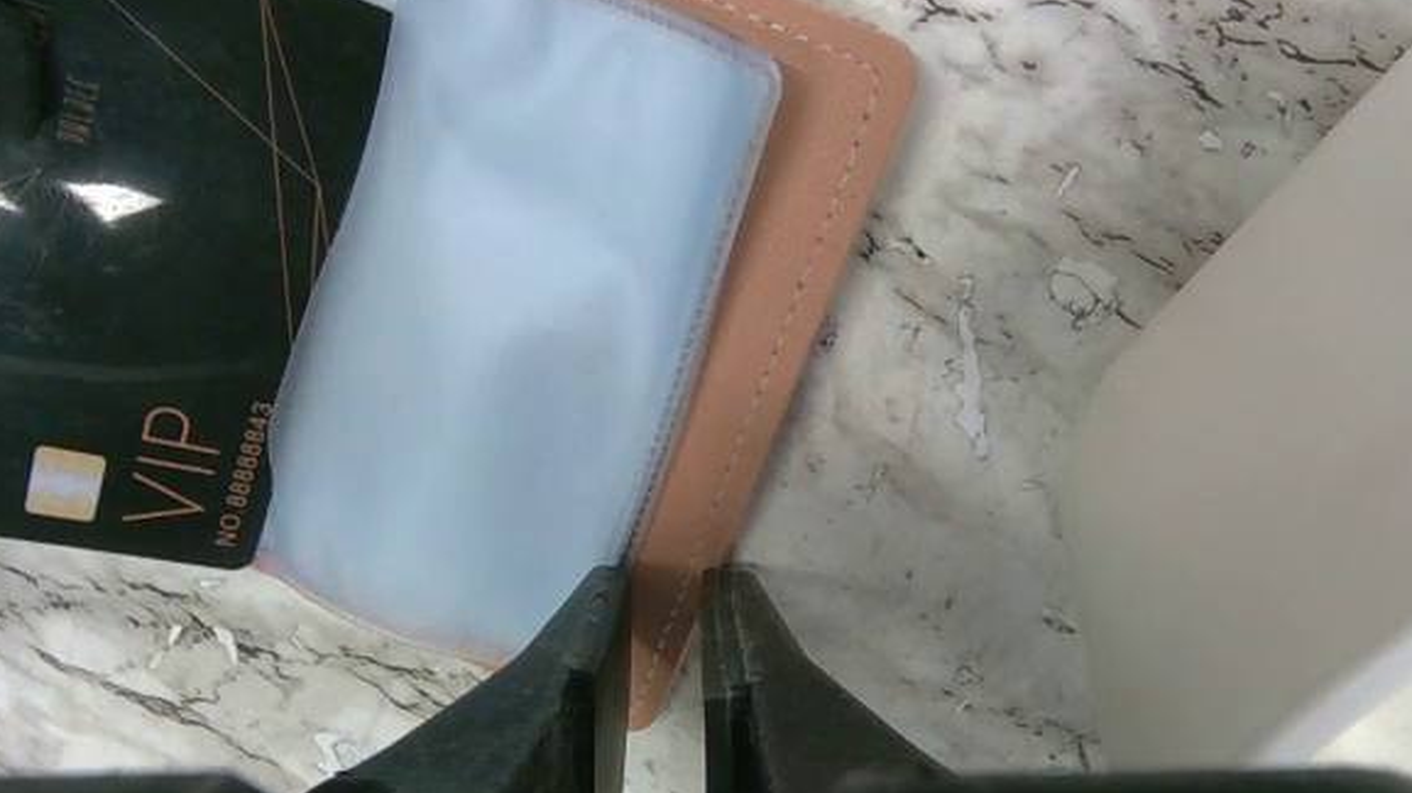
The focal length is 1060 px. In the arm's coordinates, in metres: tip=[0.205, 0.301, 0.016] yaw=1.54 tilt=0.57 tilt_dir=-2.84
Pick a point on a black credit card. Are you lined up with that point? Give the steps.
Black credit card: pixel (67, 307)
Spot straight below the gripper: (669, 590)
Gap right in the image ≈ -0.073 m
Gap up in the image ≈ 0.042 m
Image right, in the arm's axes = (cos(yaw), sin(yaw)) = (cos(1.54), sin(1.54)) = (0.031, 1.000)
Image up, in the arm's axes = (-sin(yaw), cos(yaw)) = (-1.000, 0.031)
Move = gap right · image right + gap up · image up = -0.073 · (0.031, 1.000) + 0.042 · (-1.000, 0.031) = (-0.044, -0.072) m
Target = tip + move = (0.205, 0.301) + (-0.044, -0.072) = (0.161, 0.229) m
Length of the move = √((-0.044)² + (-0.072)²) = 0.084 m
Lined up (within 0.02 m)? 0.084 ≥ 0.02, so no
